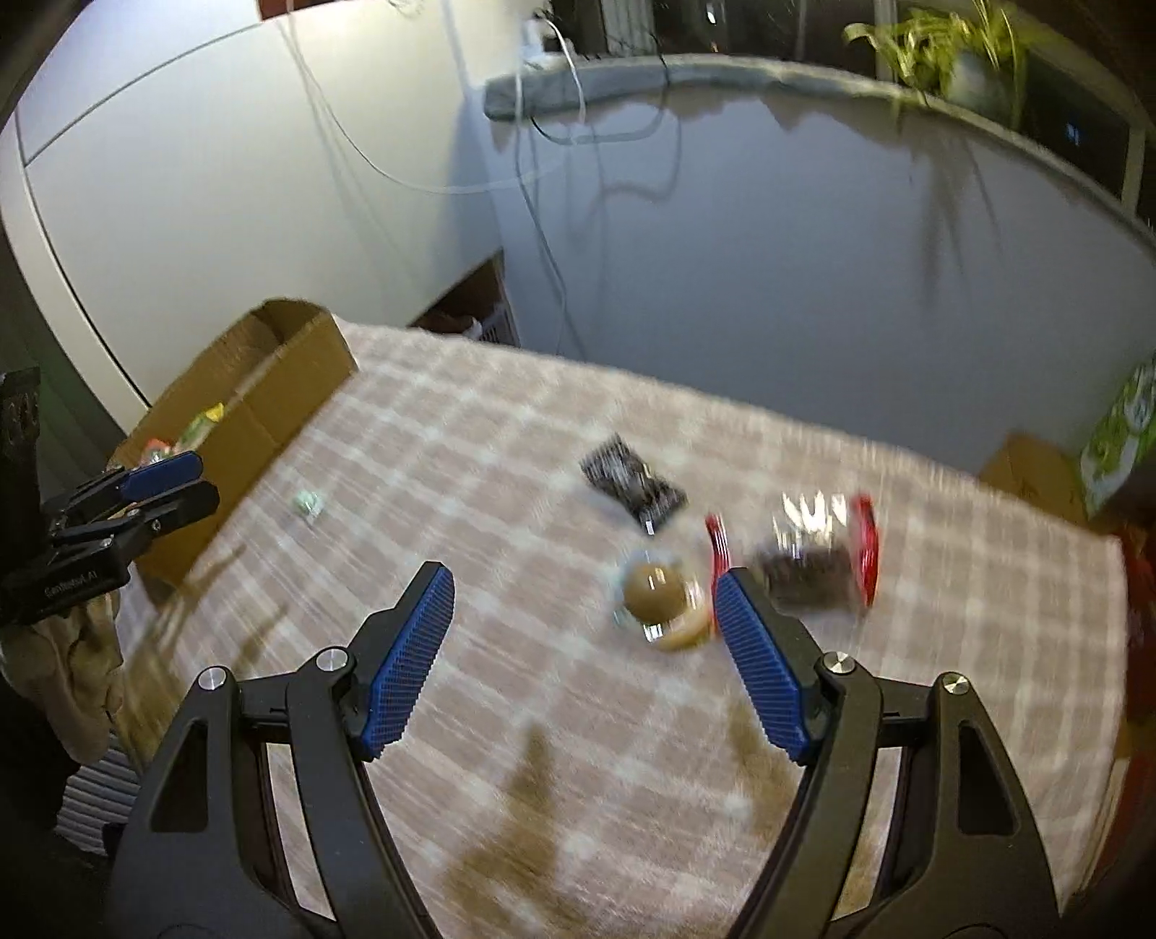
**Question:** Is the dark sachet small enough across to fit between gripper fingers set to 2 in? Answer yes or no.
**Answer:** Yes.

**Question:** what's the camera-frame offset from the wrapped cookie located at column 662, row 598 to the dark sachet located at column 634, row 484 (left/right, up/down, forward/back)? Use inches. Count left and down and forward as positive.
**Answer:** (0.3, -1.8, 1.7)

